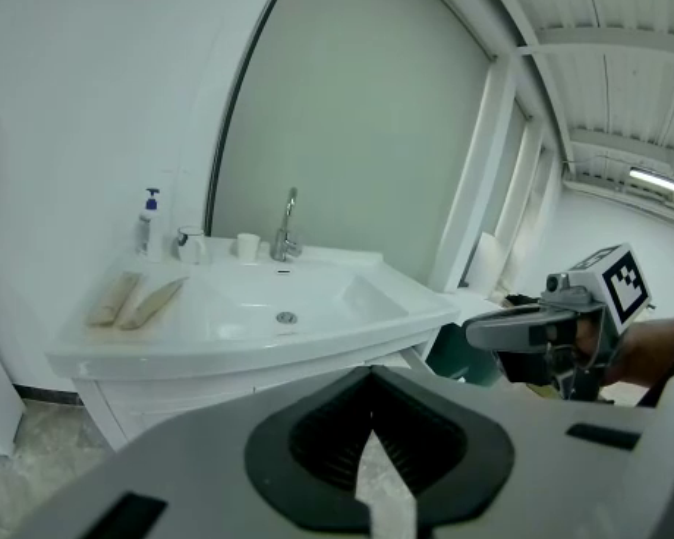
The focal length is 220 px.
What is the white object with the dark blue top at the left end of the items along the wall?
A pump bottle
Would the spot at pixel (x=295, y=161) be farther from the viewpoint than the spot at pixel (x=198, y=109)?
yes
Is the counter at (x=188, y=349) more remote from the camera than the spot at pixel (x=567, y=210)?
no
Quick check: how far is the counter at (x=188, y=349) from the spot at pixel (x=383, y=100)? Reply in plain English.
They're about 1251mm apart.
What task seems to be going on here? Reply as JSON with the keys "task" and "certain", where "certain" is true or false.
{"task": "using hand-held grippers to handle or tidy items around a washbasin", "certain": false}
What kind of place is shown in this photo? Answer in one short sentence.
It is a white-walled washroom area with a sink and a large mirror or glass panel behind it.
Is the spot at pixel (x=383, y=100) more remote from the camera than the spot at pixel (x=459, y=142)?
no
